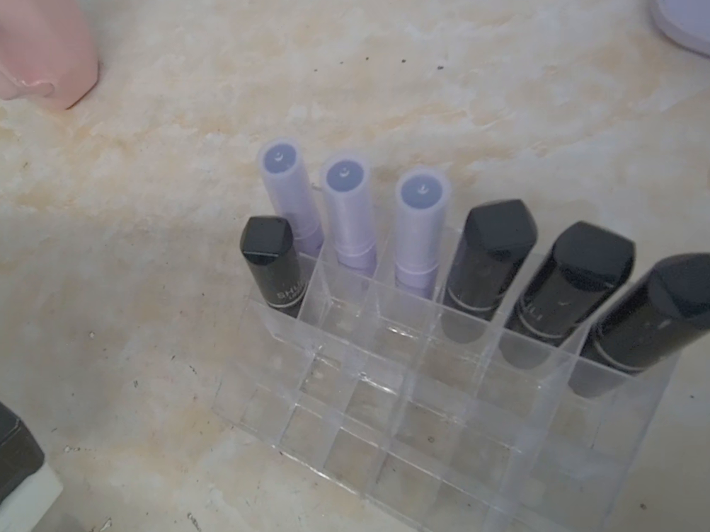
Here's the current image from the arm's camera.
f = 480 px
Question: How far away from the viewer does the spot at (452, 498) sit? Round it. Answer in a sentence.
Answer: From the lens, the spot at (452, 498) is about 9 in away.

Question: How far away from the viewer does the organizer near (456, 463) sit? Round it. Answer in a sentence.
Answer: From the lens, the organizer near (456, 463) is about 9 in away.

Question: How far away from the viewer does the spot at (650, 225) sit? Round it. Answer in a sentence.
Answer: From the lens, the spot at (650, 225) is about 10 in away.

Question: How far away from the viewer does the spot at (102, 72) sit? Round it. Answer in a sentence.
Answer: From the lens, the spot at (102, 72) is about 14 in away.

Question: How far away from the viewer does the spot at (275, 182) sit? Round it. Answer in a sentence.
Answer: From the lens, the spot at (275, 182) is about 7 in away.

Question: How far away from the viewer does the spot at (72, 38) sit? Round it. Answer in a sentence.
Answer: From the lens, the spot at (72, 38) is about 12 in away.

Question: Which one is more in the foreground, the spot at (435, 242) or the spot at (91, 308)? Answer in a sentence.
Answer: The spot at (435, 242) and the spot at (91, 308) differ in depth, and the closer of them is the spot at (435, 242).

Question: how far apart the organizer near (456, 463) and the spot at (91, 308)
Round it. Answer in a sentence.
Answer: The real-world distance between the organizer near (456, 463) and the spot at (91, 308) is approximately 9 in.

